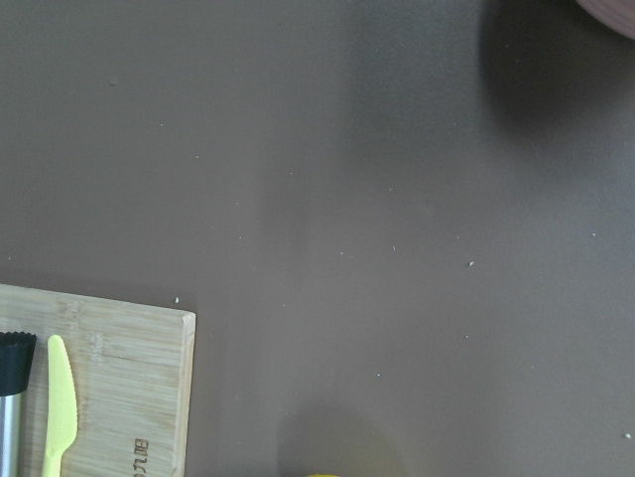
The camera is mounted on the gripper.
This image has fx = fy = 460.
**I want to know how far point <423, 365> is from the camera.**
Point <423, 365> lies at roughly 28.0 centimeters from the camera.

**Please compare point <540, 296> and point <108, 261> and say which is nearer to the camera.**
Comparing point <540, 296> with point <108, 261>, the nearer to the camera is point <540, 296>.

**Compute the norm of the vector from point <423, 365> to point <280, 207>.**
Taking depth into account, point <423, 365> and point <280, 207> are 13.4 centimeters apart.

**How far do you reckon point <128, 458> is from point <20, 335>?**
Measured point to point, point <128, 458> and point <20, 335> are 11.2 centimeters apart.

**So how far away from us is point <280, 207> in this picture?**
Seen from the camera, point <280, 207> lies at a depth of 30.0 centimeters.

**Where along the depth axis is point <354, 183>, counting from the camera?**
From where the picture was taken, point <354, 183> is about 28.9 centimeters away.

